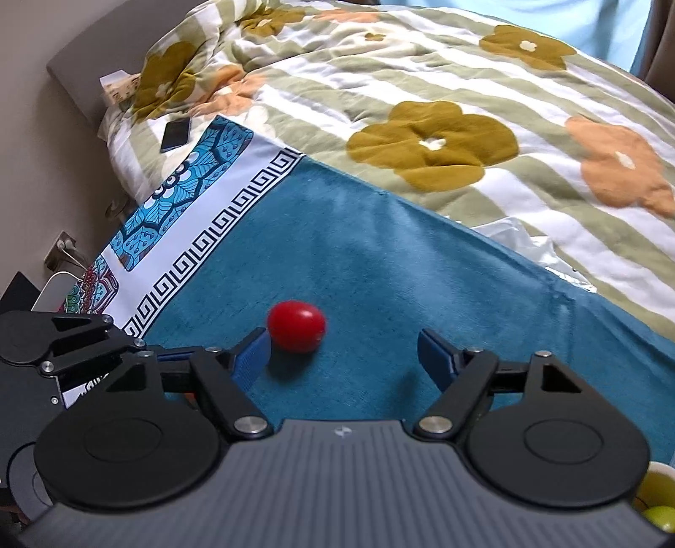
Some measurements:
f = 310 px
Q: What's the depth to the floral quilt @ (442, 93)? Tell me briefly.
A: The floral quilt @ (442, 93) sits about 22.5 in away.
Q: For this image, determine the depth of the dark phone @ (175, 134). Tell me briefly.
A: About 27.4 in.
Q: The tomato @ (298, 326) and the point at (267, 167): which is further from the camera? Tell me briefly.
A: That would be the point at (267, 167).
